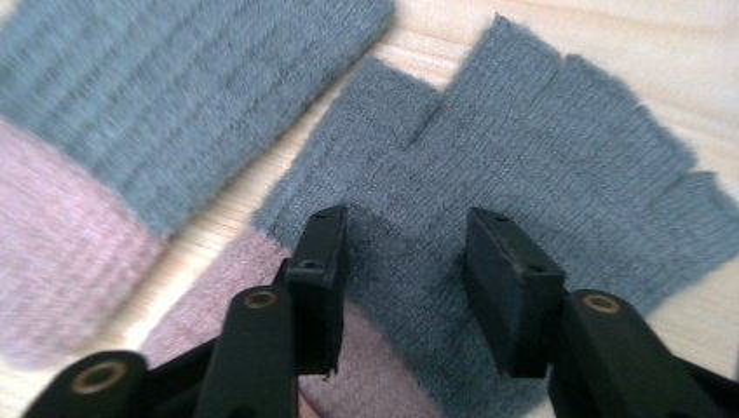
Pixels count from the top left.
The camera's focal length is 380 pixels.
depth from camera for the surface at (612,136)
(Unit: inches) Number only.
4.4
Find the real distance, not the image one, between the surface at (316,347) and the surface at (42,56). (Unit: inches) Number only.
4.9
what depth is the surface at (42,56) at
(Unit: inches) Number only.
4.6
